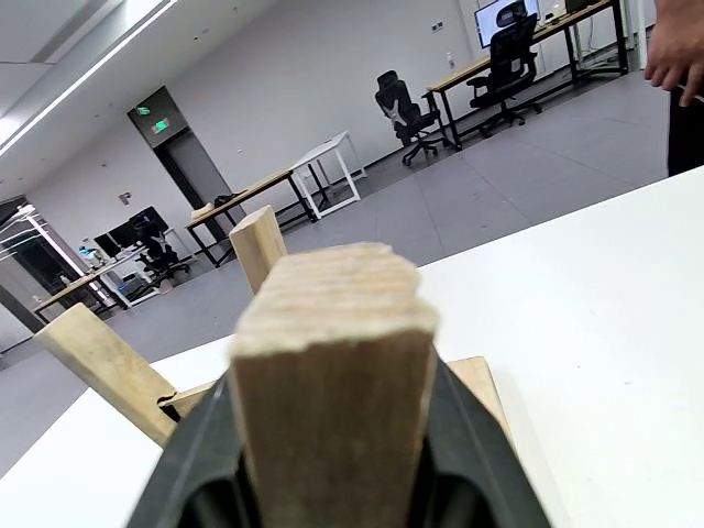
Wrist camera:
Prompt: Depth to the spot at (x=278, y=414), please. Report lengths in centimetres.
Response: 5.6 centimetres.

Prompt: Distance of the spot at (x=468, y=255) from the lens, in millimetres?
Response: 480 millimetres.

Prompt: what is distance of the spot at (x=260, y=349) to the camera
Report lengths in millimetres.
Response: 53 millimetres.

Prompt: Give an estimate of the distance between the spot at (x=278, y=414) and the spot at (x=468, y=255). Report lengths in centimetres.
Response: 46.8 centimetres.

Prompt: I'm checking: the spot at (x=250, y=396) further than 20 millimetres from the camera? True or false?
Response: True.

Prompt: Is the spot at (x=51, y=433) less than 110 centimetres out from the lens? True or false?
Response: True.

